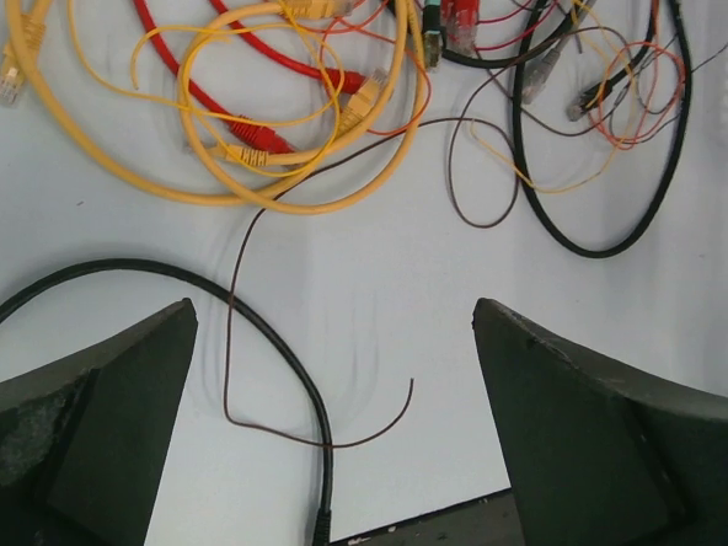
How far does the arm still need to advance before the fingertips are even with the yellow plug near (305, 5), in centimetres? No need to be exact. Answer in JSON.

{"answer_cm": 20}

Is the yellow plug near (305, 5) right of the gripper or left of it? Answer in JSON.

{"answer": "left"}

